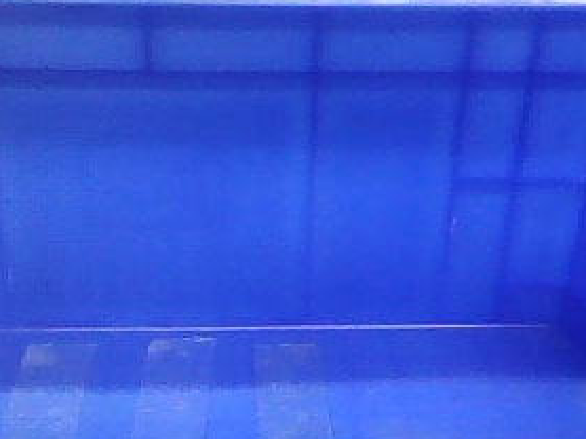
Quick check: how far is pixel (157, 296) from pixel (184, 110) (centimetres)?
8.9
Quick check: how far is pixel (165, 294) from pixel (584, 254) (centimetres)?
18.7
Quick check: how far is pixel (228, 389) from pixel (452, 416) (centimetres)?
9.4
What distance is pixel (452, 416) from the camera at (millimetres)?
420
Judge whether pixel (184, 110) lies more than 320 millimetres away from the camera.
Yes
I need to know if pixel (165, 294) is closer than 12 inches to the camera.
No
